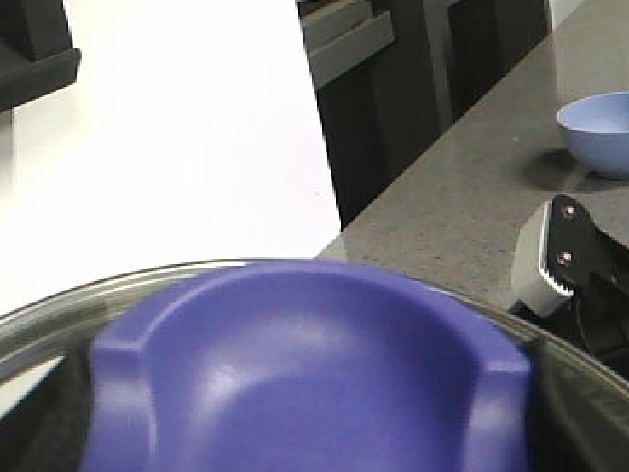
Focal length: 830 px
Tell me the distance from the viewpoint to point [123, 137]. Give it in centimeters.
~68.5 centimetres

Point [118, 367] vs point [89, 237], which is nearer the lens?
Point [118, 367]

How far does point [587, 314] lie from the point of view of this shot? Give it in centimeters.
~41.9 centimetres

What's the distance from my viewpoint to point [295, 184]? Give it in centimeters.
~91.2 centimetres

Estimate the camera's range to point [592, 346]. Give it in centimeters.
~42.7 centimetres

